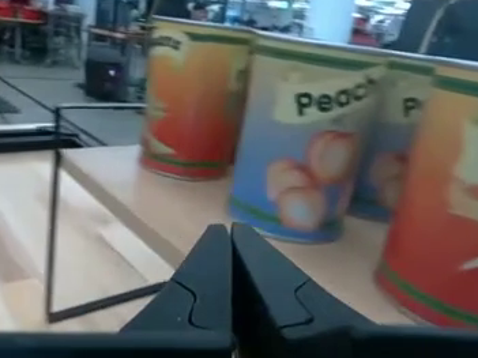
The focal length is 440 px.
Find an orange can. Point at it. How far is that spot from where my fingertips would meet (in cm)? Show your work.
Where the fingertips would meet: at (222, 244), depth: about 10.9 cm
Orange can: at (199, 51), depth: about 25.6 cm
Forward = object depth - fingertip depth = 25.6 - 10.9 = 14.7 cm
Right of the fingertips: about 0.1 cm
Down from the fingertips: about -8.7 cm
Straight-line distance = sqrt(forward^2 + right^2 + down^2) = sqrt(14.7^2 + 0.1^2 + (-8.7)^2) = 17.1 cm
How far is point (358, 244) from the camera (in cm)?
23.0
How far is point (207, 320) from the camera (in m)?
0.061
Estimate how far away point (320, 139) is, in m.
0.208
